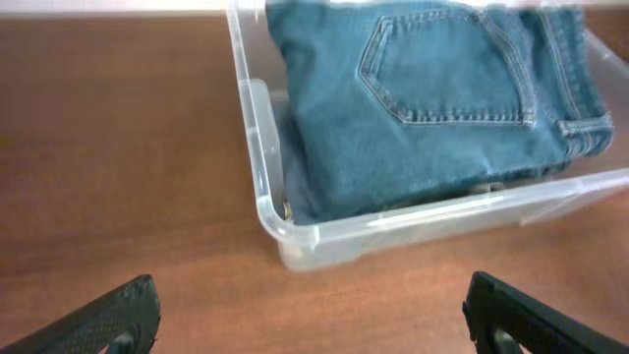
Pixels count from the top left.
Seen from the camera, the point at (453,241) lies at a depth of 349 mm.
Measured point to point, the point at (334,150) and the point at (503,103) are 162 mm apart.
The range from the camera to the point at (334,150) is 272 mm.
